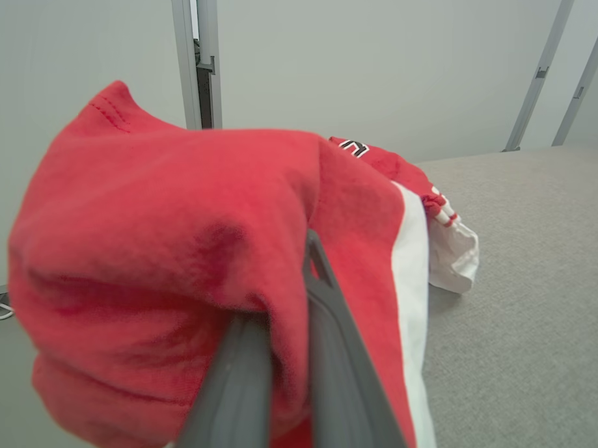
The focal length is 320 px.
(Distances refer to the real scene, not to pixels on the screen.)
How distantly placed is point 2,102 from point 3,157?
0.315ft

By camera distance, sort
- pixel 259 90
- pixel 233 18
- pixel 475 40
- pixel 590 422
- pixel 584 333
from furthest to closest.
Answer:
pixel 475 40
pixel 259 90
pixel 233 18
pixel 584 333
pixel 590 422

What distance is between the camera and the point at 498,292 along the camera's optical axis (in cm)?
27.2

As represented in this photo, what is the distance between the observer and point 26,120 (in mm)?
515

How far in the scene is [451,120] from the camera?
3.173 feet

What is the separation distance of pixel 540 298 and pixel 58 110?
0.727 meters

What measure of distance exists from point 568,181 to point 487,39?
591 millimetres

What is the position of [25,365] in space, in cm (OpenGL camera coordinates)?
(-52.0, -26.9, -57.2)

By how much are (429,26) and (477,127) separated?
1.351 ft

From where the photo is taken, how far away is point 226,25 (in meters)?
0.583

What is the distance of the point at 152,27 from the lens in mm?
532

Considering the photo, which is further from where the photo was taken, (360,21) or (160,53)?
(360,21)

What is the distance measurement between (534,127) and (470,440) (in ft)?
4.223

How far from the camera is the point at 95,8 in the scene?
1.591 ft

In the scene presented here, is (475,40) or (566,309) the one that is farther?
(475,40)

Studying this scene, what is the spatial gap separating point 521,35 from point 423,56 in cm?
37.6

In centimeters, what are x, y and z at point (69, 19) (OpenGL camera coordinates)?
(-36.4, 32.5, -47.7)

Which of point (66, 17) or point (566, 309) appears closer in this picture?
point (566, 309)

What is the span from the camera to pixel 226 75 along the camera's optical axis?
2.059ft

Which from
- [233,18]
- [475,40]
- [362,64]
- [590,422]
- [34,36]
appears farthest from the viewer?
[475,40]

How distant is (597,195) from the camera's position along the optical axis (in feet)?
1.481

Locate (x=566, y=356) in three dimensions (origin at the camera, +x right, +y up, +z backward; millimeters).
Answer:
(191, -95, -221)

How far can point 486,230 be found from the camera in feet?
1.162
